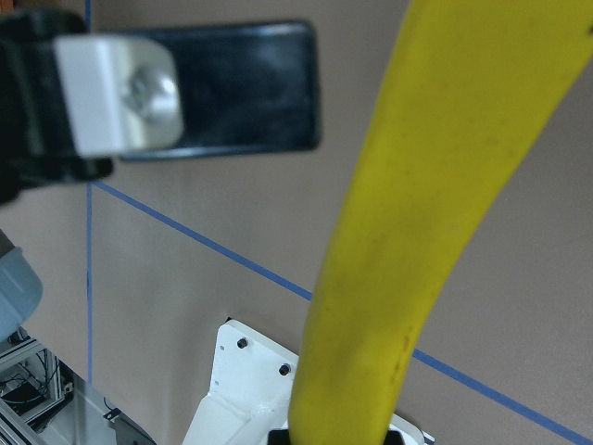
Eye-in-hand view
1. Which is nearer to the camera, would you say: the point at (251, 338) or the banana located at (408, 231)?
The banana located at (408, 231) is closest.
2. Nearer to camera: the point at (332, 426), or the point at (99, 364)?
The point at (332, 426) is closest.
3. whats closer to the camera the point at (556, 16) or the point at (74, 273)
The point at (556, 16).
